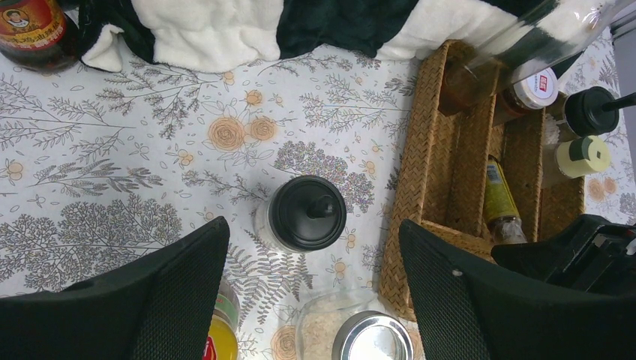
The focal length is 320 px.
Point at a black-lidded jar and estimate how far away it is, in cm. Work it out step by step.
Position in the image: (301, 217)
Edges: (277, 190), (327, 246)
Size in the image = √((327 − 277)² + (246 − 190)²) = 75 px
Physical size ≈ 6.0 cm
Distance = focal length × physical size ÷ size in the image = 320 × 6.0 ÷ 75 = 25.6 cm
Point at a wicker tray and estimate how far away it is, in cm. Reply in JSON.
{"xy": [451, 142], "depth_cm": 46.1}
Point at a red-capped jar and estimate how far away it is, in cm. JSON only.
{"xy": [38, 30], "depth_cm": 26.3}
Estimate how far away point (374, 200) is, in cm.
40.4
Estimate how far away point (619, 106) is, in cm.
38.2
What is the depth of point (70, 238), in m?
0.293
